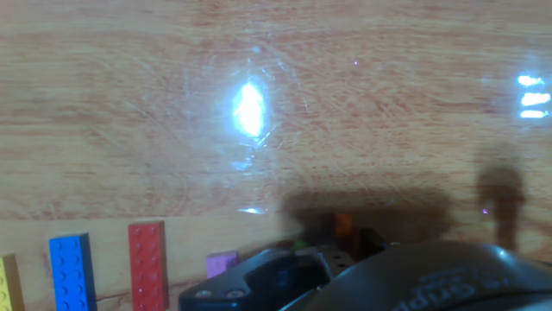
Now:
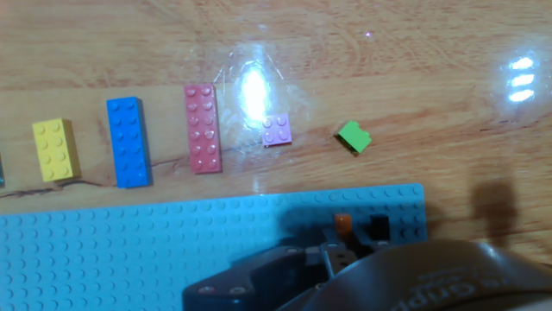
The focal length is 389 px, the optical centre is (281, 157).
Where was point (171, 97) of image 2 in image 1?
[118, 230]
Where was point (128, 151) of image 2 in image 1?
[70, 292]
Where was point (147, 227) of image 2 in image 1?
out of view
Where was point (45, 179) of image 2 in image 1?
out of view
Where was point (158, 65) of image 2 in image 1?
[105, 197]
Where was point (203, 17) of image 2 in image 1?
[153, 150]
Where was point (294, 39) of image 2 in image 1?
[246, 173]
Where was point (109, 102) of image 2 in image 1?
[51, 241]
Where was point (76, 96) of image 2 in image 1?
[21, 228]
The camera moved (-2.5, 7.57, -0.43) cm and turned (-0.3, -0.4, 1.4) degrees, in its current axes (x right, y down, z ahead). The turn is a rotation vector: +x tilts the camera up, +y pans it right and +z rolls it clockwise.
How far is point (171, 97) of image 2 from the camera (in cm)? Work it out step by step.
Match in image 1: (118, 230)
Lens distortion: small
Without the rotation = (118, 230) rotated by (0.3, 0.4, -1.4) degrees = (123, 232)
Parallax in y = 232 - 97 = 135 px
Pixels from centre = 232 - 157 = 75 px
Depth = (focal length * move down - pixels from centre * move ahead) / parallax = (389 * 7.57 - 75 * (-0.43)) / 135 = (2944.73 - (-32.25)) / 135 = 2976.98 / 135 = 22.1 cm
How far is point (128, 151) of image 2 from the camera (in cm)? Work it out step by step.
Match in image 1: (70, 292)
Lens distortion: small
Without the rotation = (70, 292) rotated by (0.3, 0.4, -1.4) degrees = (77, 294)
Parallax in y = 294 - 151 = 143 px
Pixels from centre = 294 - 157 = 137 px
Depth = (focal length * move down - pixels from centre * move ahead) / parallax = (389 * 7.57 - 137 * (-0.43)) / 143 = (2944.73 - (-58.91)) / 143 = 3003.64 / 143 = 21.0 cm
